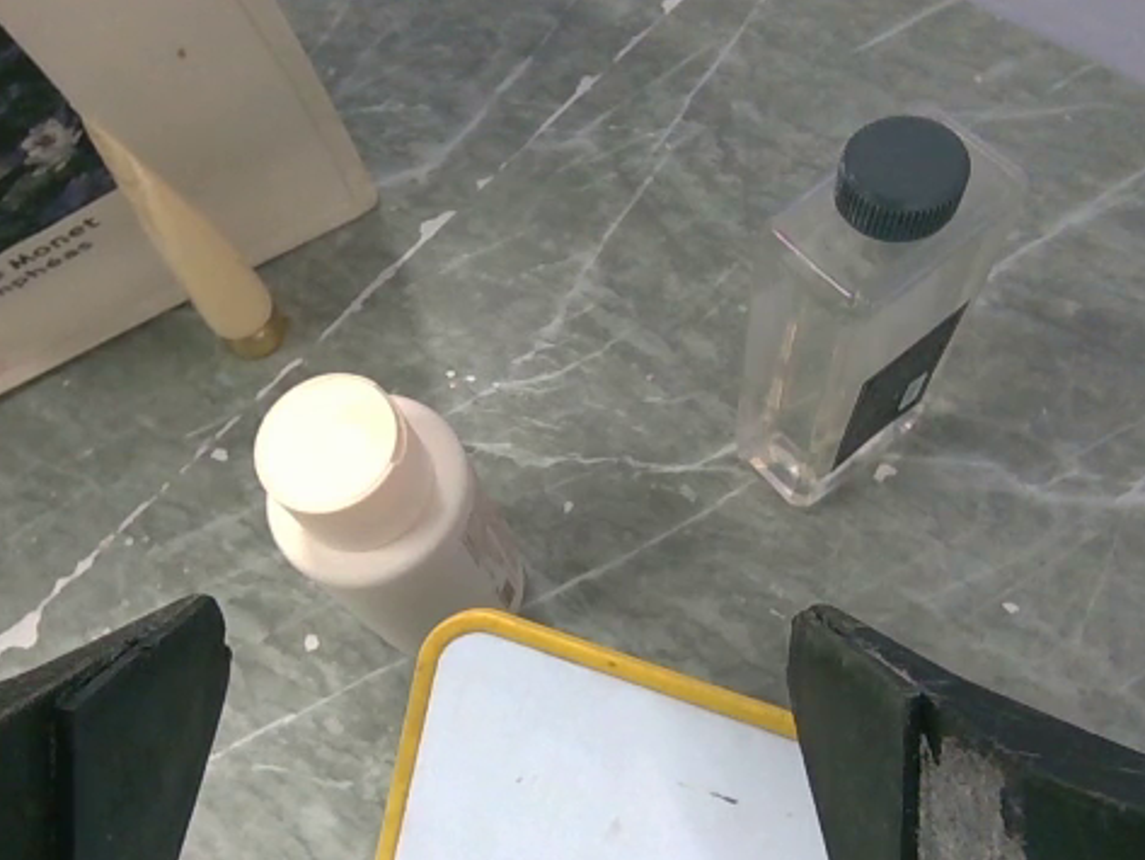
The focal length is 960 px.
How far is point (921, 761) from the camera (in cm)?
9.6
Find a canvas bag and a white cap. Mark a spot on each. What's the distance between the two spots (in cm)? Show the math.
Canvas bag: at (146, 32), depth ≈ 39.0 cm
White cap: at (344, 463), depth ≈ 28.4 cm
Offset in the image plane ≈ 21.1 cm
Depth offset = 39.0 - 28.4 = 10.6 cm
Total distance = √(offset in the image plane² + depth offset²) = √(21.1² + 10.6²) = 23.6 cm
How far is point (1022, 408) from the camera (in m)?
0.422
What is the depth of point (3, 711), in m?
0.096
